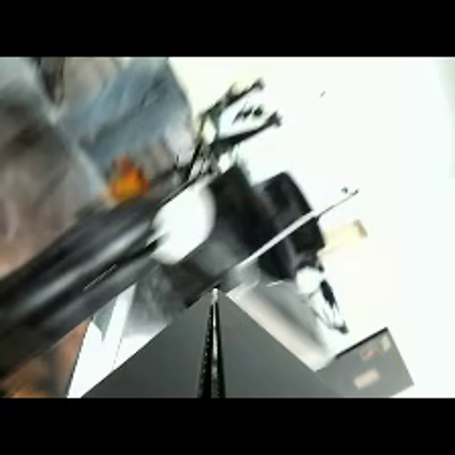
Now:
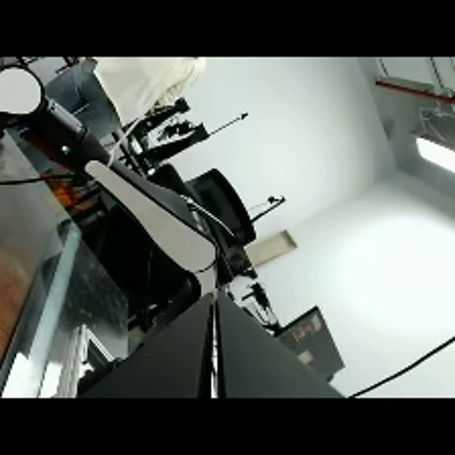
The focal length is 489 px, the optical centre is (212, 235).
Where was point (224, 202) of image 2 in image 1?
[294, 209]
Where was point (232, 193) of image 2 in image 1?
[303, 201]
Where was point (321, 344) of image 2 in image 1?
[389, 362]
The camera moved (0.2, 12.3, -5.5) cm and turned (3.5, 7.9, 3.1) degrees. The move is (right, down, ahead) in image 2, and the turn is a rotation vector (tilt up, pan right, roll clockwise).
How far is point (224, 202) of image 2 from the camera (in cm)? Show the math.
Match in image 1: (294, 209)
Lens distortion: small
Without the rotation = (294, 209) rotated by (-3.5, -7.9, -3.1) degrees = (225, 237)
Parallax in y = 237 - 202 = 35 px
Pixels from centre = 237 - 235 = 2 px
Depth = (focal length * move down - pixels from centre * move ahead) / parallax = (489 * 12.3 - 2 * (-5.5)) / 35 = (6014.7 - (-11)) / 35 = 6025.7 / 35 = 172.2 cm
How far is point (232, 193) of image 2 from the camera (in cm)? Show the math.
Match in image 1: (303, 201)
Lens distortion: small
Without the rotation = (303, 201) rotated by (-3.5, -7.9, -3.1) degrees = (233, 228)
Parallax in y = 228 - 193 = 35 px
Pixels from centre = 228 - 235 = -7 px
Depth = (focal length * move down - pixels from centre * move ahead) / parallax = (489 * 12.3 - (-7) * (-5.5)) / 35 = (6014.7 - 38.5) / 35 = 5976.2 / 35 = 170.7 cm
